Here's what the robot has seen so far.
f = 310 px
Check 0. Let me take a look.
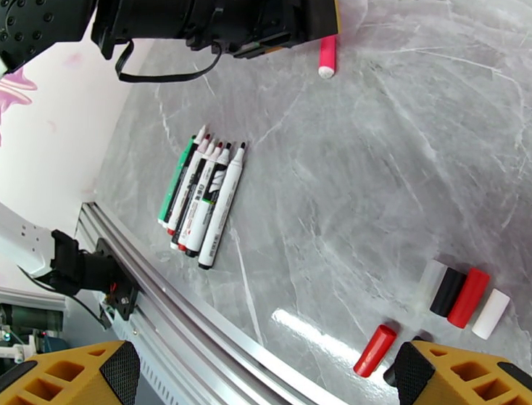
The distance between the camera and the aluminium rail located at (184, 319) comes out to 0.338 metres.
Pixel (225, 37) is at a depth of 0.191 metres.
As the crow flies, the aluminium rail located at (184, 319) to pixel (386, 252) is 0.247 metres.
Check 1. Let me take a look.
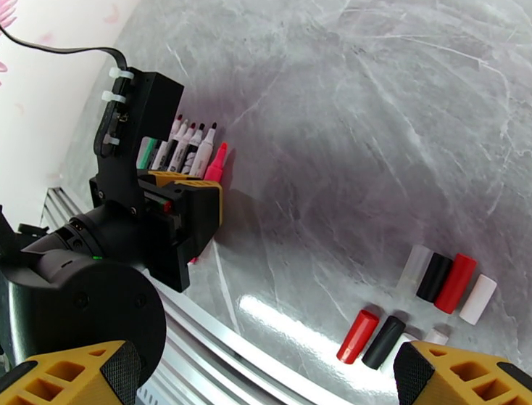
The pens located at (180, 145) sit 0.320 metres from the camera.
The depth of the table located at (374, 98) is 0.228 metres.
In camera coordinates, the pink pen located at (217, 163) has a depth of 0.296 metres.
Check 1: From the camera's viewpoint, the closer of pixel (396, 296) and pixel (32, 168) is pixel (396, 296).
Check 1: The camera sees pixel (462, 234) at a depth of 0.176 metres.
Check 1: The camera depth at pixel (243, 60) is 0.315 metres.
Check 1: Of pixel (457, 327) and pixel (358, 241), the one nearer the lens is pixel (457, 327).
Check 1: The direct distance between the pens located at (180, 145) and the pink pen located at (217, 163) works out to 0.056 metres.
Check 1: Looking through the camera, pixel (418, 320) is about 0.180 metres away.
